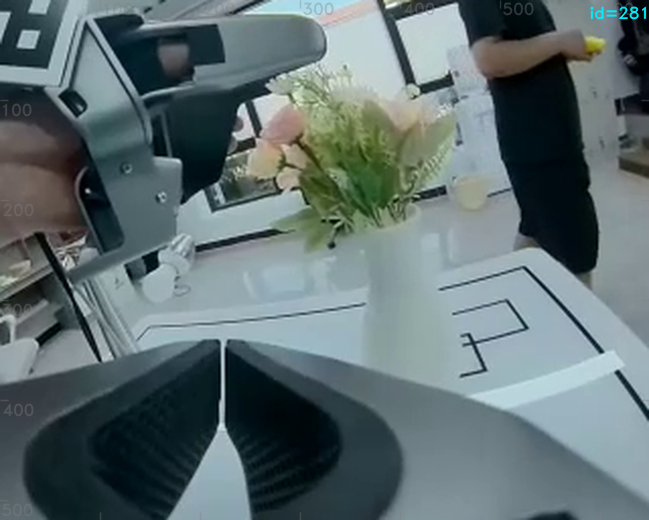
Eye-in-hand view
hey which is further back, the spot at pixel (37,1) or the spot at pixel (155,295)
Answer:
The spot at pixel (155,295)
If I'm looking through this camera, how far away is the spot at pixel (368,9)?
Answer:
~8.6 feet
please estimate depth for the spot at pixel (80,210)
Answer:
~0.4 feet
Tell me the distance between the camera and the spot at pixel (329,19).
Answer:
~8.8 feet
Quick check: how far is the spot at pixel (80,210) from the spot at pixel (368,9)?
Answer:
~11.9 feet
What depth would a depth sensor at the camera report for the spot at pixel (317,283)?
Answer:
~7.6 feet
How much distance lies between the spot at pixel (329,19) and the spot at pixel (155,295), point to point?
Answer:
~11.3 feet
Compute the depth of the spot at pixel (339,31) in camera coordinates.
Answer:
~9.0 feet
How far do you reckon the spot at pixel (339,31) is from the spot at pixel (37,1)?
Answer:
~11.6 feet
